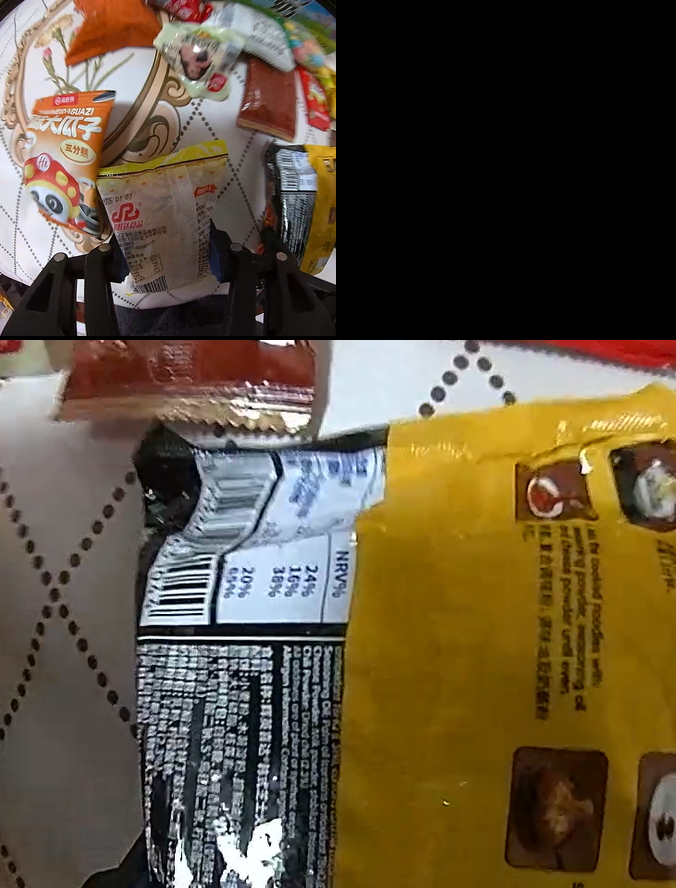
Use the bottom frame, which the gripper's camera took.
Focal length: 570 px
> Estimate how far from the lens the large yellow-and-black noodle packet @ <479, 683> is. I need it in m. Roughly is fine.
0.08
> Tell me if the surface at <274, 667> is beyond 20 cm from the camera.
Nope.
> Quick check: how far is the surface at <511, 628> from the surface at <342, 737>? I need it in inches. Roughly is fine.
1
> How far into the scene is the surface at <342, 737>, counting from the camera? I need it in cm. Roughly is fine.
8
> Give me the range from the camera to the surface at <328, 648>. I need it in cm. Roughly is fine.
9
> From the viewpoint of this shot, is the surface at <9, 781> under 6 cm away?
Nope.
